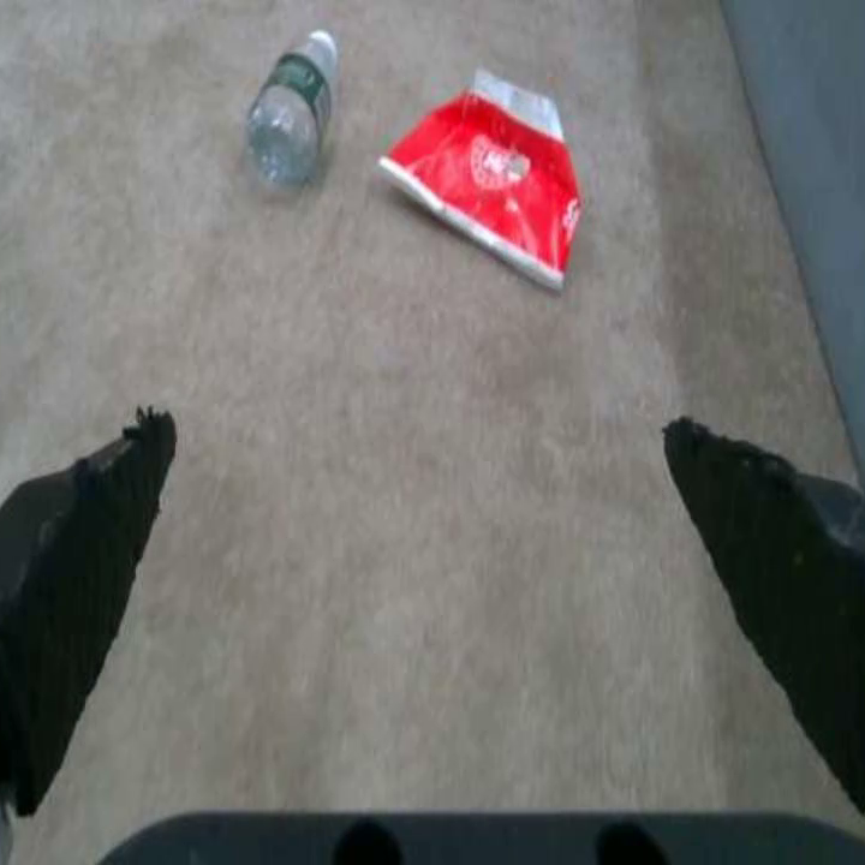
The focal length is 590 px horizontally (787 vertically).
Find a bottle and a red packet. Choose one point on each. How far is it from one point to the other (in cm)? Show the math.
Bottle: pixel (287, 121), depth ≈ 43.8 cm
Red packet: pixel (488, 163), depth ≈ 46.6 cm
Gap across the image ≈ 15.7 cm
Depth gap = 46.6 - 43.8 = 2.8 cm
Distance = √(gap across the image² + depth gap²) = √(15.7² + 2.8²) = 15.9 cm
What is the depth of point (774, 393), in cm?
43.0
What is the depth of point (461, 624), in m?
0.312
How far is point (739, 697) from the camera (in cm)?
30.8
